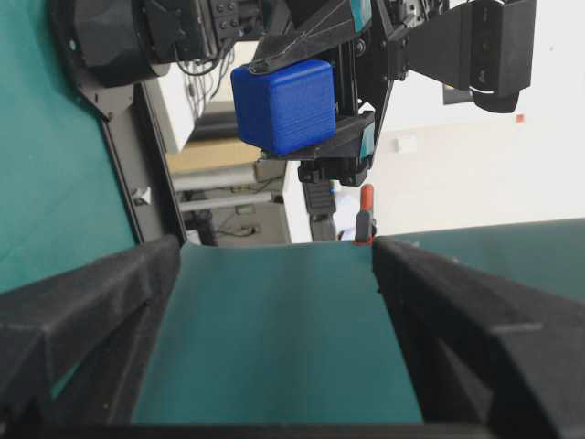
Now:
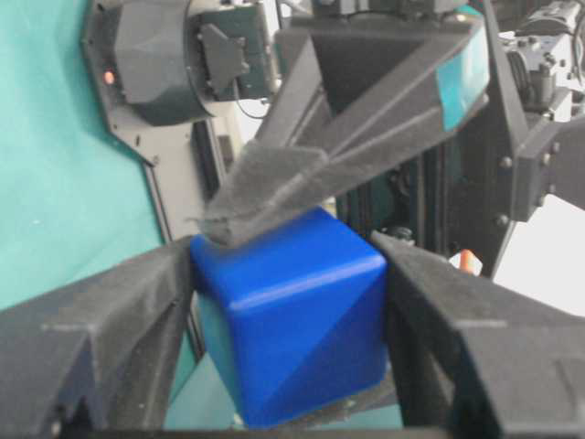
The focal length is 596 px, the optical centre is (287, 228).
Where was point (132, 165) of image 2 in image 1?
[92, 120]
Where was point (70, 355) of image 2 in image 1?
on the gripper
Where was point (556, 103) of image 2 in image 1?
[407, 20]
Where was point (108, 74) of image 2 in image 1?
[71, 42]
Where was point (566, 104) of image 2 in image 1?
[413, 21]
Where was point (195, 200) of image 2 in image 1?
[139, 155]
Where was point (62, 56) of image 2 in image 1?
[35, 26]
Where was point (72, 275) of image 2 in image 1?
[56, 206]
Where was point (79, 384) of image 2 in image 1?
on the gripper
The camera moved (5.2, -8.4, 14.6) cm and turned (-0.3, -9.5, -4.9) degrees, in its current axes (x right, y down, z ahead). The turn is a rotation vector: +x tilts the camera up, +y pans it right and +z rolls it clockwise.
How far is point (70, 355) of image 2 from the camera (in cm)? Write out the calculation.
In image 1: it moves with the camera, so can't triangulate
Depth ≈ 8.3 cm
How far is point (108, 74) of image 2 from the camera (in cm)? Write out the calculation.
In image 1: (71, 42)
Lens distortion: small
With the camera's turn undone = (71, 42) rotated by (0.3, 9.5, 4.9) degrees = (193, 34)
Shift in x = 193 − 108 = 85 px
Pixels from centre = 193 − 287 = -94 px
Depth = (focal length × move right − pixels from centre × move ahead) ÷ shift = (596 × 5.2 − (-94) × 14.6) ÷ 85 = (3099.2 − (-1372.4)) ÷ 85 = 4471.6 ÷ 85 = 52.6 cm
